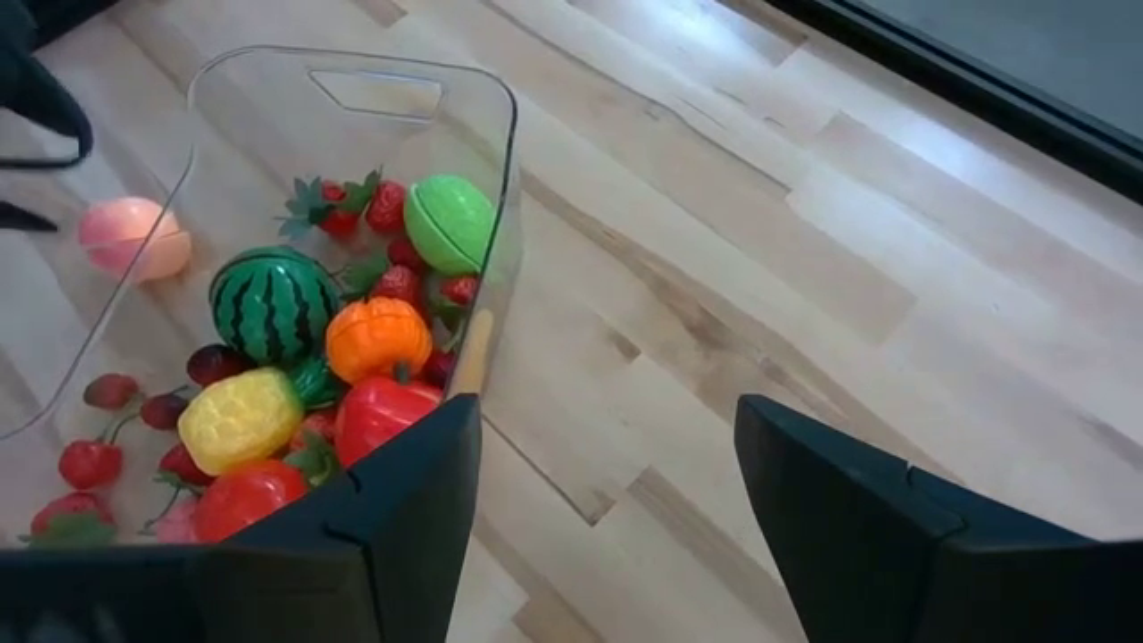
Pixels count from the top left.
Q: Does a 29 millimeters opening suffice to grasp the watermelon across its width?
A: nope
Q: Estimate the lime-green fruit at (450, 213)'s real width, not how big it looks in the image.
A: 47 millimeters
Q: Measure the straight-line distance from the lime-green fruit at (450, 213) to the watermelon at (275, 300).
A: 99 millimeters
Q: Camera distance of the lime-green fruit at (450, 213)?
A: 317 millimeters
